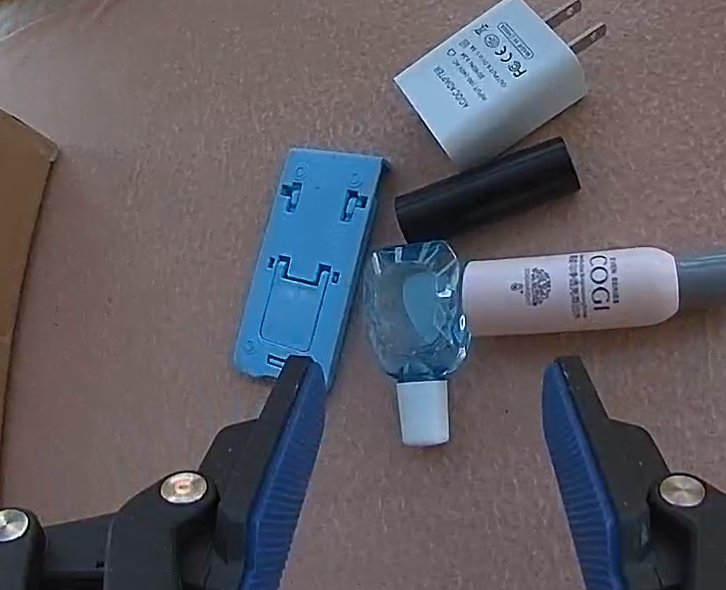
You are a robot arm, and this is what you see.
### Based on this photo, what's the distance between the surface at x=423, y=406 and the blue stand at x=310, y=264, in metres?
Around 0.059 m, point to point.

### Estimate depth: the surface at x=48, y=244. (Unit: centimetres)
26.4 cm.

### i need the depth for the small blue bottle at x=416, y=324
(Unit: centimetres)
About 16.5 cm.

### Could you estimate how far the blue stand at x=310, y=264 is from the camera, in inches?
7.6 in or so.

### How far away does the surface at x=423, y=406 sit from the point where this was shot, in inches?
Maybe 6.3 in.

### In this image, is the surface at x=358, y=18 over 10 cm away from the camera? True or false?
True

